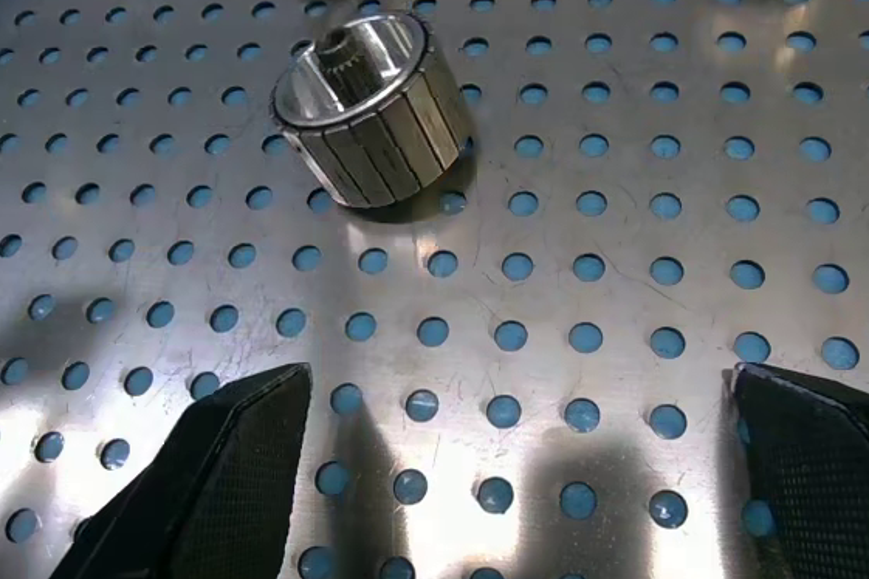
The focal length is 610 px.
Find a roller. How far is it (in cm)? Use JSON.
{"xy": [372, 106], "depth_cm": 11.4}
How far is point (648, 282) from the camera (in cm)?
11.9
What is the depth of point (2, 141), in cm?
16.9
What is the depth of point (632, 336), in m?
0.114
